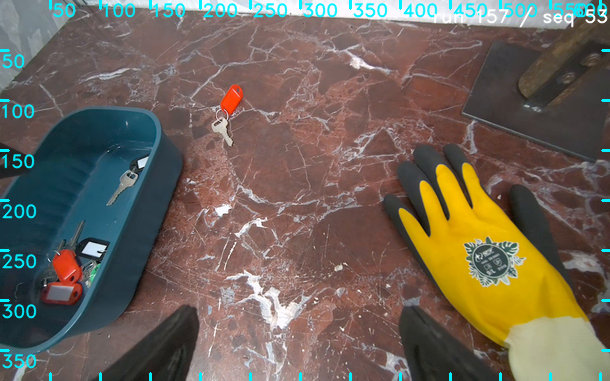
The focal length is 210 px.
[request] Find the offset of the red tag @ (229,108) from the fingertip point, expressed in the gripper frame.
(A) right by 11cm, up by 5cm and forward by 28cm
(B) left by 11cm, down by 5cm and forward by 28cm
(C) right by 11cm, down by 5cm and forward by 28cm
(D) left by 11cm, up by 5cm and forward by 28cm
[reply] (D) left by 11cm, up by 5cm and forward by 28cm
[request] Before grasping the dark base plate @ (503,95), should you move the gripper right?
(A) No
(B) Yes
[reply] (B) Yes
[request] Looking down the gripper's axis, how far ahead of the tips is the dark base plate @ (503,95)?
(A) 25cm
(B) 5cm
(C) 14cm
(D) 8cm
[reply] (A) 25cm
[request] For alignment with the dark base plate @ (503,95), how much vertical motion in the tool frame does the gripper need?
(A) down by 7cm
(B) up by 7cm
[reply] (B) up by 7cm
